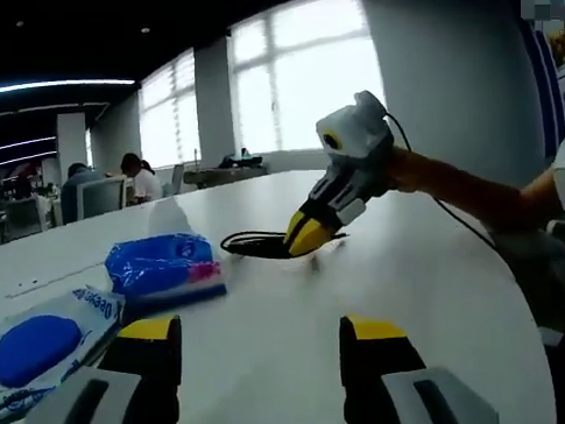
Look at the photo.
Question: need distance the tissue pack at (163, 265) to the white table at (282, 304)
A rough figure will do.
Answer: Just about 0.13 metres.

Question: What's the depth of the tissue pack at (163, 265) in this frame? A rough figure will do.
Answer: The tissue pack at (163, 265) sits about 0.23 metres away.

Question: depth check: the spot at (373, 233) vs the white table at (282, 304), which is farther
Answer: The spot at (373, 233) is further away.

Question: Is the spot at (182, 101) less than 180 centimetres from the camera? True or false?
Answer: False

